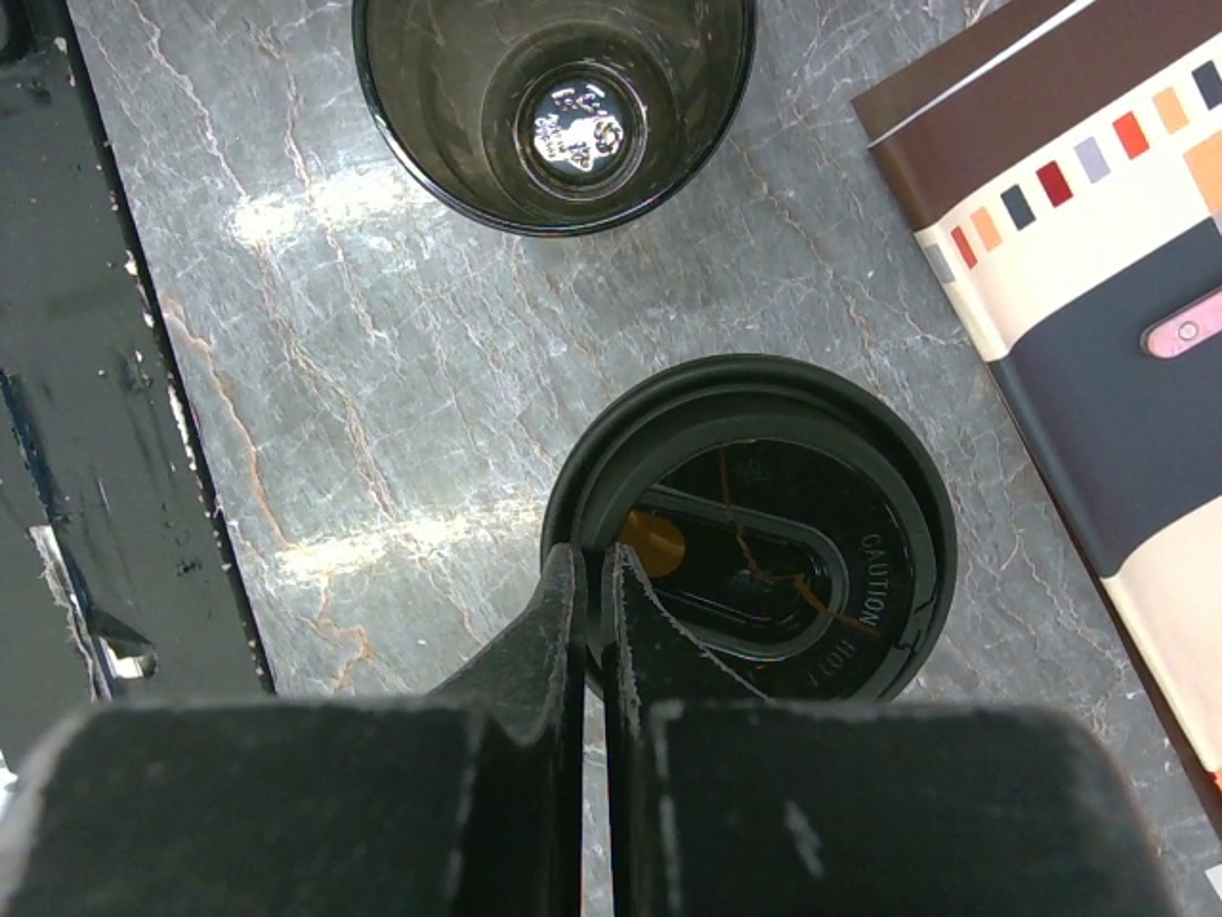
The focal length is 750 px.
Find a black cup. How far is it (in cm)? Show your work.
Location: (778, 505)
Opposite edges: (606, 413), (943, 622)
Apparent size = sqrt((943 - 606)^2 + (622 - 413)^2) = 397 px
Real size: about 8.1 cm
Depth = focal length * real size / apparent size = 750 * 8.1 / 397 = 15.3 cm
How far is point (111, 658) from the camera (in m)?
0.294
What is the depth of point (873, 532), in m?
0.148
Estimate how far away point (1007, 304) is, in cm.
25.5
